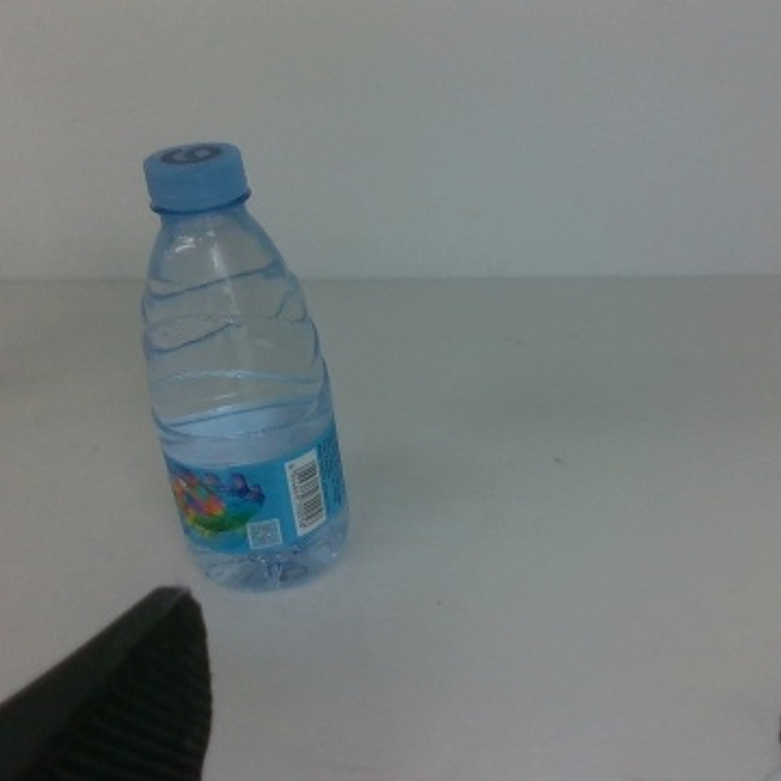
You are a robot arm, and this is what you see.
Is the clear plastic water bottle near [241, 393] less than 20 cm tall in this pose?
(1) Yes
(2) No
1
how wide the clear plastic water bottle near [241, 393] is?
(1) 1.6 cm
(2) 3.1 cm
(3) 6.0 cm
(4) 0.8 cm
3
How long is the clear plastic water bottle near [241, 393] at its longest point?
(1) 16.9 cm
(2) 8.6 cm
1
